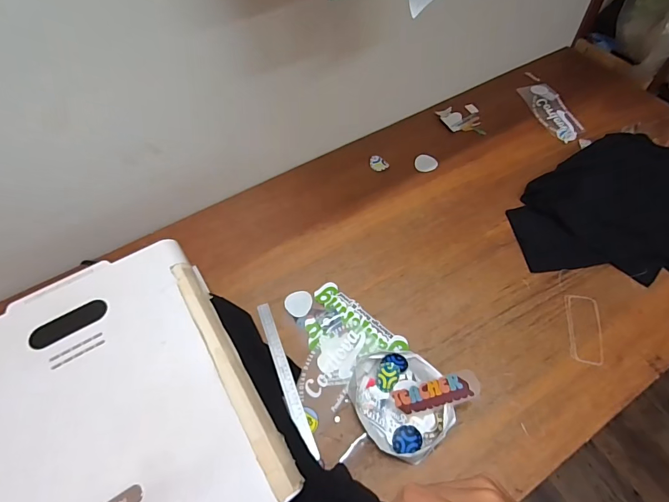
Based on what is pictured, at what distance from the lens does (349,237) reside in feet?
3.110

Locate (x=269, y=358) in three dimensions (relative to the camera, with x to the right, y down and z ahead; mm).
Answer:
(-133, 221, 796)

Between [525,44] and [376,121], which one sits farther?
[525,44]

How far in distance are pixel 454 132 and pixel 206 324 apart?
88.8cm

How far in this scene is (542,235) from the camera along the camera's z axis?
0.947m

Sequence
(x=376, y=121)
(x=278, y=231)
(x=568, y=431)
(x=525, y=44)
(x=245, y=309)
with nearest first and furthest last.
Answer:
1. (x=568, y=431)
2. (x=245, y=309)
3. (x=278, y=231)
4. (x=376, y=121)
5. (x=525, y=44)

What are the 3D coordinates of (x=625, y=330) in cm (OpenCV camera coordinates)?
(61.5, 16.8, 78.7)

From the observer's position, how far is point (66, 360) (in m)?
0.634

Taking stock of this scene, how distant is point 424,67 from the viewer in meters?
1.148

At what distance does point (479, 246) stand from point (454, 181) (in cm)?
21.7

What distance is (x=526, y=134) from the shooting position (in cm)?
112.7

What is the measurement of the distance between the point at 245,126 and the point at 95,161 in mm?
321

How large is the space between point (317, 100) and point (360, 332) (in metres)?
0.592

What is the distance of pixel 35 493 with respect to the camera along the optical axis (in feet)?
1.734

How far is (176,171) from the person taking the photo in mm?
917

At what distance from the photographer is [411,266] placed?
891mm

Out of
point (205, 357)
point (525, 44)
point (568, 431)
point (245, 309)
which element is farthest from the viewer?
point (525, 44)

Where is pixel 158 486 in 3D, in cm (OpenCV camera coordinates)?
(-23.8, 32.0, 53.0)

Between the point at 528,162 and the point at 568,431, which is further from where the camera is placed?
the point at 528,162

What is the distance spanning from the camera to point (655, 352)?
755mm

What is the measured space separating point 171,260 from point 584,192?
995 mm

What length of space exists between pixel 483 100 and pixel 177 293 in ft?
3.486

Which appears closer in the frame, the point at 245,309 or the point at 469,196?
the point at 245,309
